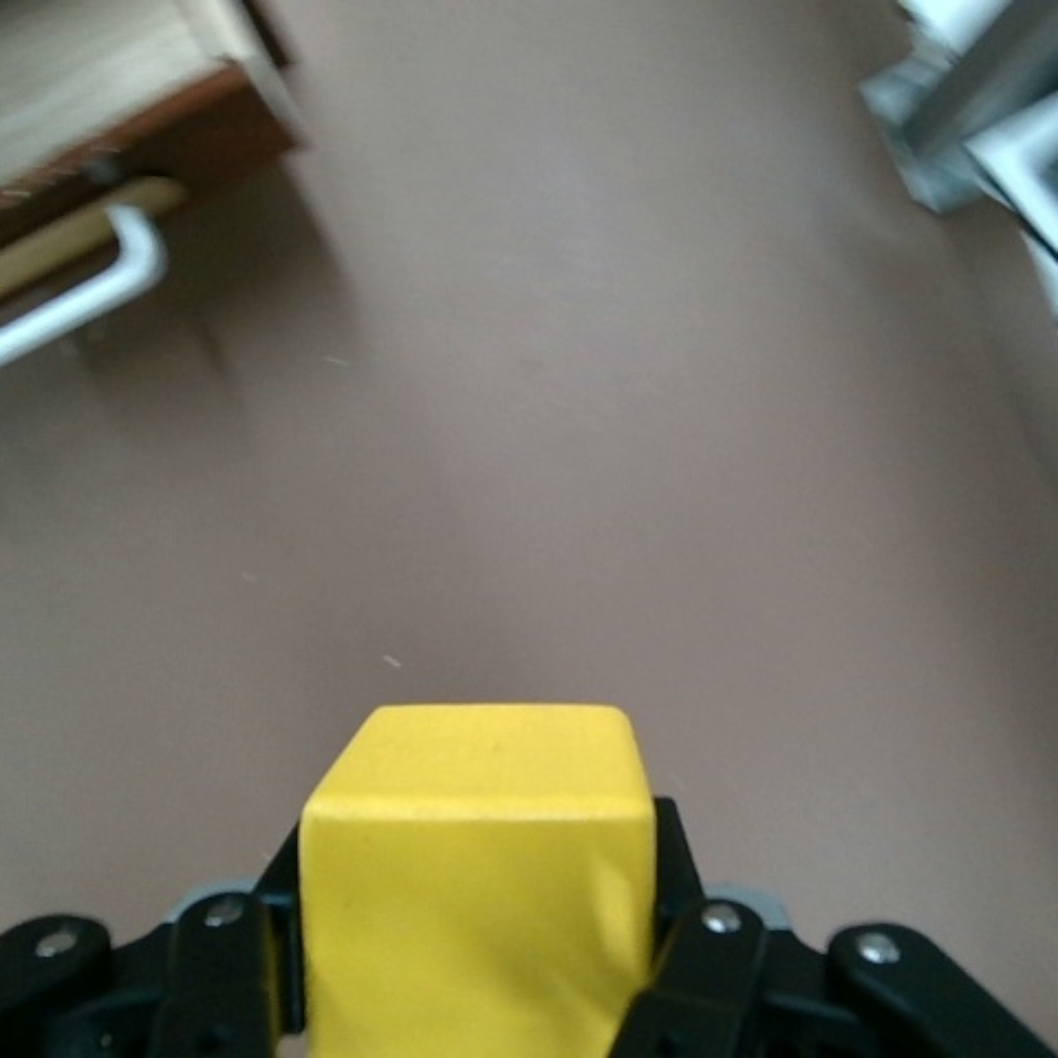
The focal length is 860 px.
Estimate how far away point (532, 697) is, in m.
0.526
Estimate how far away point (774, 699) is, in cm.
52.4
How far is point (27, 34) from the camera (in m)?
0.395
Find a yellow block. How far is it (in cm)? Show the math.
Location: (479, 836)
Endpoints: (303, 881), (653, 881)
Size in the image = 653 - 303 = 350 px
True size: about 5.0 cm
Distance = focal length * true size / size in the image = 860 * 5.0 / 350 = 12.3 cm
